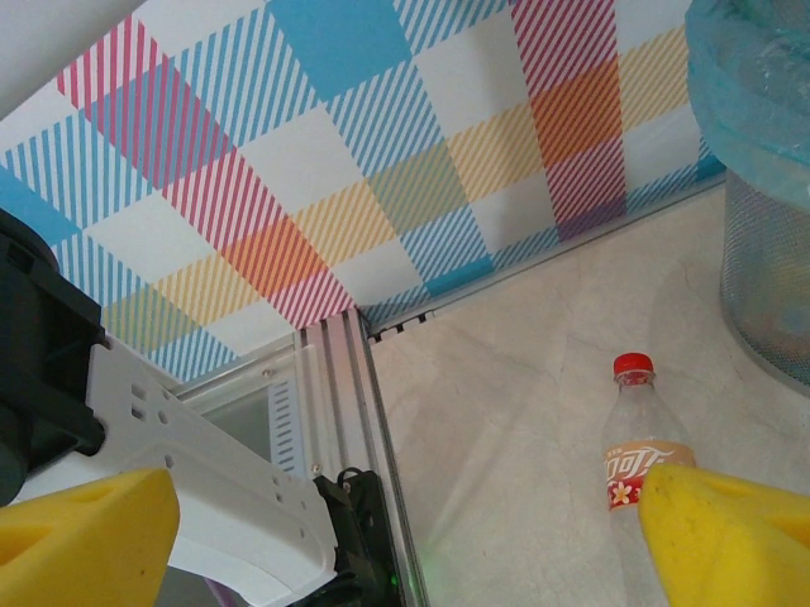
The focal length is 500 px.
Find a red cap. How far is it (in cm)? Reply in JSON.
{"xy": [634, 361], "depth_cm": 40.5}
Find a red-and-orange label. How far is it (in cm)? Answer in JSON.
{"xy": [628, 460], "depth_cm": 35.0}
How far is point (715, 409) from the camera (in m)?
0.400
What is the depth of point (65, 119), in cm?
39.7
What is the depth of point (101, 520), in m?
0.071
